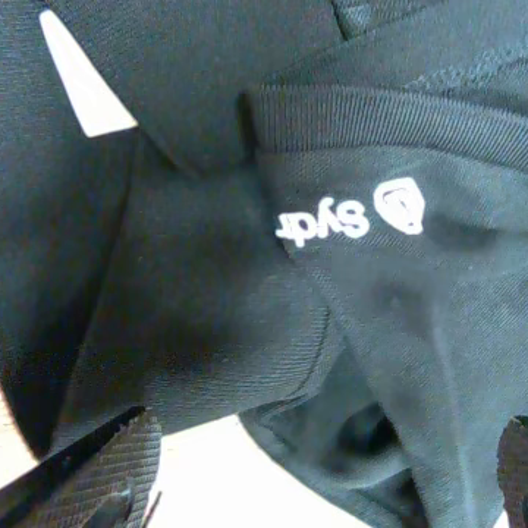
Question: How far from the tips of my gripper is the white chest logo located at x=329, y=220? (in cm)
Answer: 5.5 centimetres

